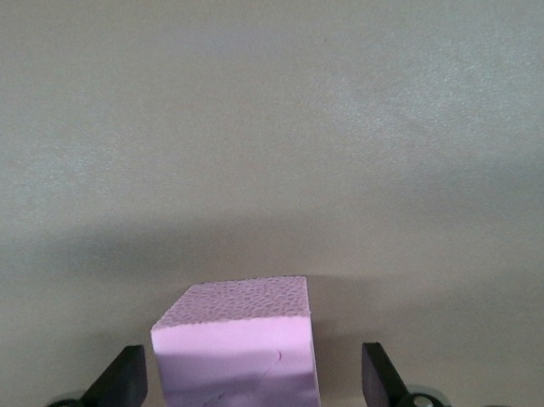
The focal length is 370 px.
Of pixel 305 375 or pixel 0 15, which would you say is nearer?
pixel 305 375

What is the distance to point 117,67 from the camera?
189mm

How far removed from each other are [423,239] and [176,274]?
13.0 cm

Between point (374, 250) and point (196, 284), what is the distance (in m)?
0.09

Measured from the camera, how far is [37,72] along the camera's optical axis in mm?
192

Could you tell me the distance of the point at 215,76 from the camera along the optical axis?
0.609 ft

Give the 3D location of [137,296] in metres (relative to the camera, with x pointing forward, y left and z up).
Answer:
(0.197, 0.072, -0.050)

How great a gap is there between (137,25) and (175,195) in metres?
0.09

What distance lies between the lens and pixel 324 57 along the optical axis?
0.18 metres

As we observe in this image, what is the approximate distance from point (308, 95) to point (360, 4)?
5.0 centimetres

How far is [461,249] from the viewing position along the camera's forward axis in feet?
0.60

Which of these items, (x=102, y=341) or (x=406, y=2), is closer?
(x=406, y=2)

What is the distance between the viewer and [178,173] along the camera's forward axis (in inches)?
7.50

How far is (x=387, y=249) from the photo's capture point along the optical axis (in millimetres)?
186

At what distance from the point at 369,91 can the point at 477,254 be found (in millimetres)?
99

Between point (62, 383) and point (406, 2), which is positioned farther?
point (62, 383)

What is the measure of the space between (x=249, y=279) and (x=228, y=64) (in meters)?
0.11

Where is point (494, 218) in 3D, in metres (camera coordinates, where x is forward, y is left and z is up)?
(0.181, -0.112, -0.008)

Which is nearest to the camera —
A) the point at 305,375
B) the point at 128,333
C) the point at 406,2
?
the point at 305,375

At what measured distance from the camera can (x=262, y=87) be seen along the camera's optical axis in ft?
0.60

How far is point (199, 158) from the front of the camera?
0.19 meters

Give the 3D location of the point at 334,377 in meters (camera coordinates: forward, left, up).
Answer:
(0.193, -0.034, -0.093)

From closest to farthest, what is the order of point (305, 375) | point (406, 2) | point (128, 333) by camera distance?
point (305, 375)
point (406, 2)
point (128, 333)
